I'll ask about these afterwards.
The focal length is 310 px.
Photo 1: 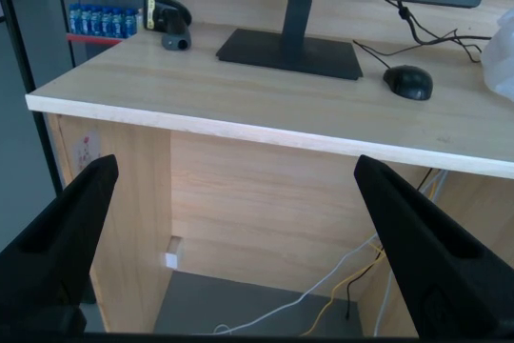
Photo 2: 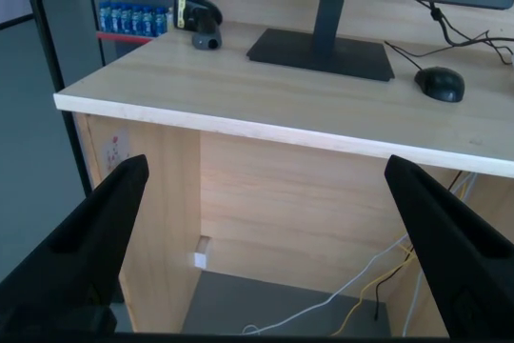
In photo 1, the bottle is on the left.
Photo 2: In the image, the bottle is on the left.
